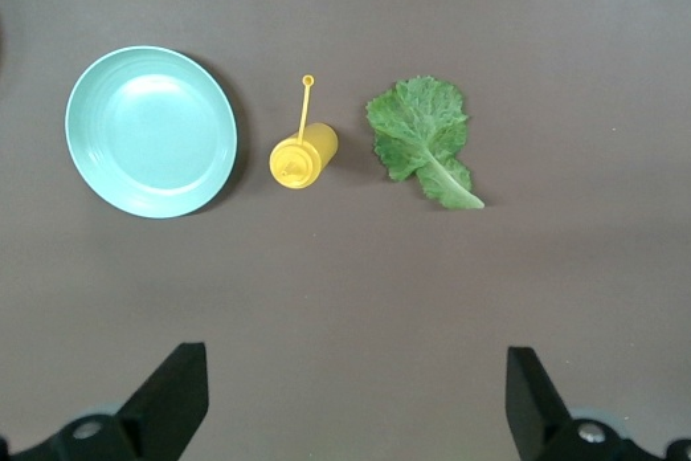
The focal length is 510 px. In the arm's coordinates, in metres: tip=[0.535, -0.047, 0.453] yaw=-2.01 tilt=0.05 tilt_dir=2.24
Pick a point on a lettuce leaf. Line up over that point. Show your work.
Lettuce leaf: pixel (421, 138)
Going straight down, the gripper lands at: (390, 160)
Gap right in the image ≈ 0.036 m
Gap up in the image ≈ 0.027 m
Image right, in the arm's axes = (cos(yaw), sin(yaw)) = (cos(-2.01), sin(-2.01)) = (-0.425, -0.905)
Image up, in the arm's axes = (-sin(yaw), cos(yaw)) = (0.905, -0.425)
Move = gap right × image right + gap up × image up = 0.036 × (-0.425, -0.905) + 0.027 × (0.905, -0.425) = (0.009, -0.044) m
New position = tip + move = (0.535, -0.047) + (0.009, -0.044) = (0.544, -0.091) m
Distance to move = √(0.009² + (-0.044)²) = 0.045 m
Lined up before the move (within 0.02 m)? 0.045 ≥ 0.02, so no
